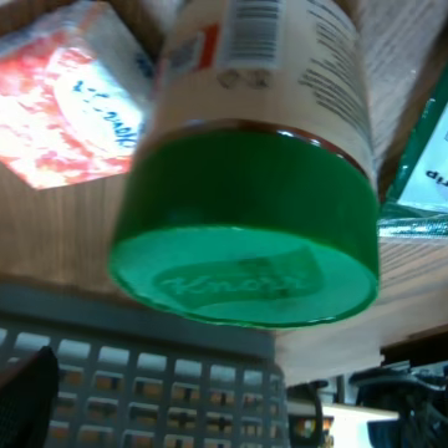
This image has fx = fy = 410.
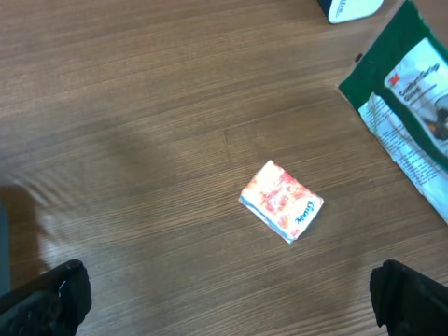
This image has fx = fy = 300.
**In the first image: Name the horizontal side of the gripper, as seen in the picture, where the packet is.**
left

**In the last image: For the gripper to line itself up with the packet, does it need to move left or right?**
right

